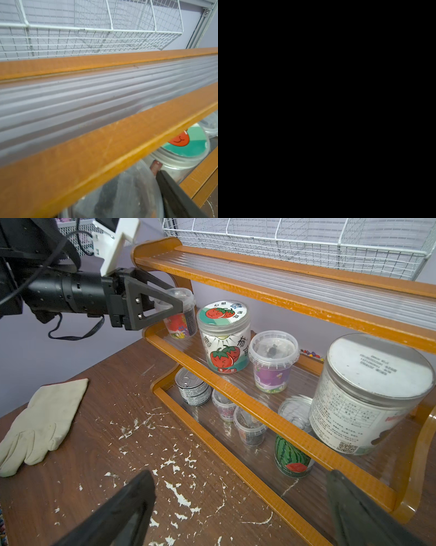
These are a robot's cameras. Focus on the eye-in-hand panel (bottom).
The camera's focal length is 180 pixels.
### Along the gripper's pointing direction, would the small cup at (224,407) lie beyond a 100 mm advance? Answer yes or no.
yes

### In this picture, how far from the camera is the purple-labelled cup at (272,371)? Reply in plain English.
244 mm.

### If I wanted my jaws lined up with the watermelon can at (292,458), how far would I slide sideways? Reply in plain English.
About 82 mm right.

